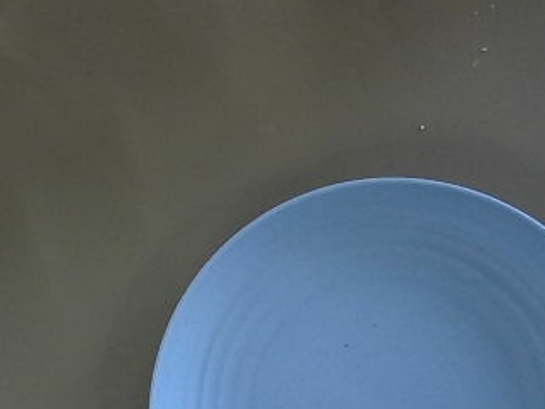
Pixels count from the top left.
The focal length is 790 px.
[request] How far off is the spot at <464, 17> from whoever took this picture (inches)?
[reply] 15.9 in
[request] I'd like the distance from the camera to the spot at <206, 212>. (in inches)
[reply] 15.8 in
[request] What is the distance between the spot at <206, 341> and the spot at <498, 324>, measured point to point (inches)?
[reply] 5.5 in
[request] From the viewpoint of this shot, is the spot at <61, 233> under 30 in away?
[reply] Yes
[request] What depth would a depth sensor at the camera report for the spot at <117, 189> (inches)?
[reply] 15.8 in
